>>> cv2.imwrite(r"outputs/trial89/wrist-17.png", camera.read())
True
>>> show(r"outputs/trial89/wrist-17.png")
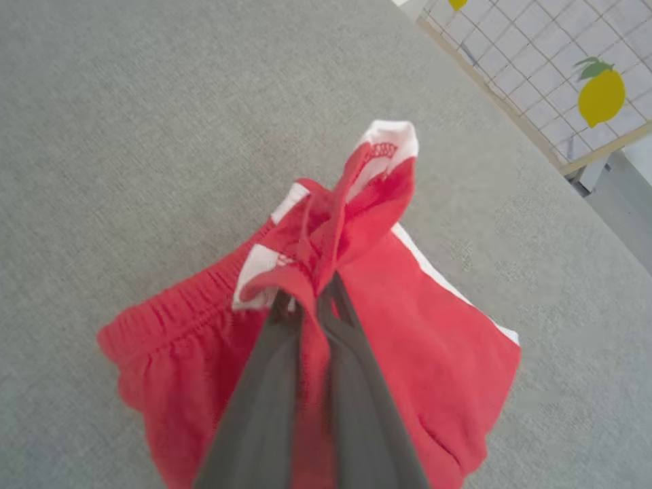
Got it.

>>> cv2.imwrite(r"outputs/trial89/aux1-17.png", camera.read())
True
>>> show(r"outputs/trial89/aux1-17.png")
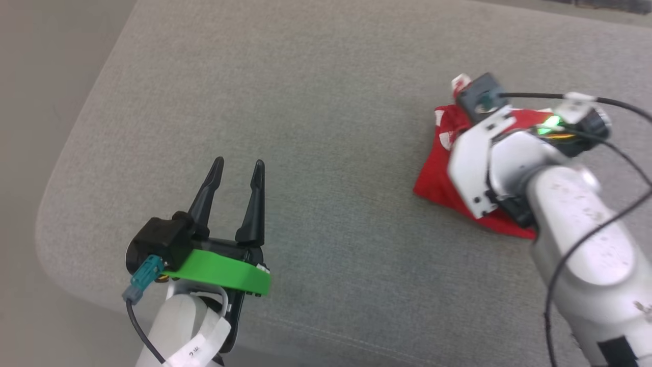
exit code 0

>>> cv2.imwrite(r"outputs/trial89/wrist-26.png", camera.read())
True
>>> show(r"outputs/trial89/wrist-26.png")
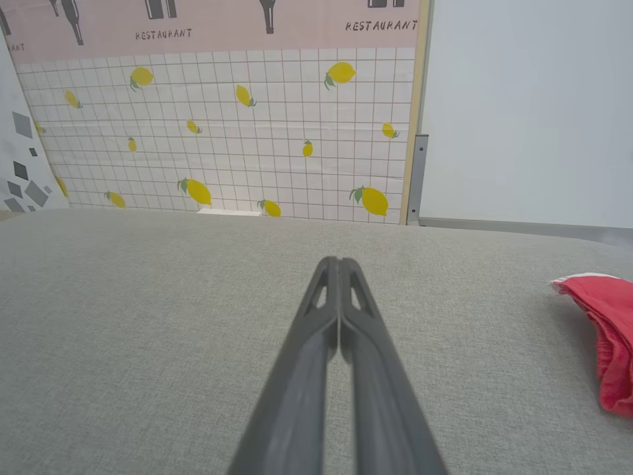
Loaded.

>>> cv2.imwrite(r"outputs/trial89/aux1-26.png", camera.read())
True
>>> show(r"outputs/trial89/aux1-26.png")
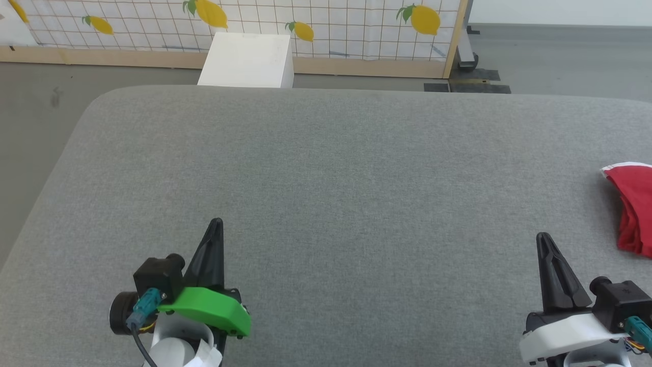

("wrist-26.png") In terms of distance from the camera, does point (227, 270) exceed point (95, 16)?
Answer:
no
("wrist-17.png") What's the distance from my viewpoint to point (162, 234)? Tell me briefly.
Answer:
16.6 cm from the camera.
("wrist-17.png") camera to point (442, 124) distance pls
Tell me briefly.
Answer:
Around 25.1 cm.
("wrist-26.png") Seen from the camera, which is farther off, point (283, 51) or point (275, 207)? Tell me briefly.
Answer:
Point (275, 207), I'd say.
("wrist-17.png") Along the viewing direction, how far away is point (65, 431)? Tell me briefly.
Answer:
13.7 cm from the camera.
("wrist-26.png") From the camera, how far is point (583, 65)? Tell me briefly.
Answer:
Depth: 81.1 cm.
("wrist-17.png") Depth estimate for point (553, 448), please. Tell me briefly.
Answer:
Looks like 20.6 cm.
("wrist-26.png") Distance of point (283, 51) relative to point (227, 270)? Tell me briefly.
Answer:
It's about 69.9 cm.
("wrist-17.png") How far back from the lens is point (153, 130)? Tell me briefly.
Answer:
The camera is 17.8 cm from point (153, 130).
